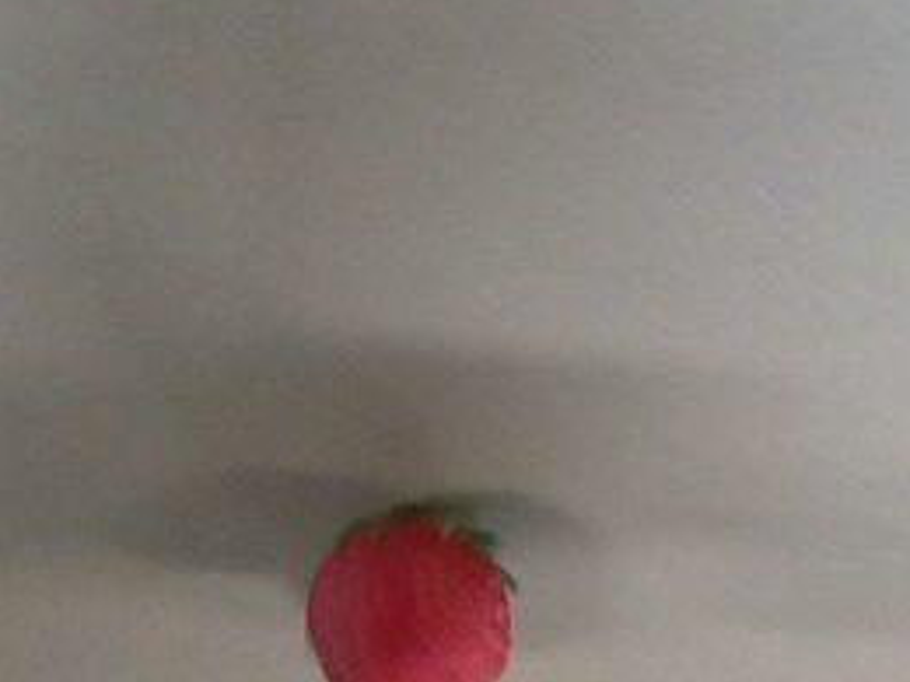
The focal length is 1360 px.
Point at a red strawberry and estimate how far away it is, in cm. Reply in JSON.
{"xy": [411, 624], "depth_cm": 20.0}
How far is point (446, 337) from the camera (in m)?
0.21
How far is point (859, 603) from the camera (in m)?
0.22
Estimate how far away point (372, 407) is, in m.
0.21
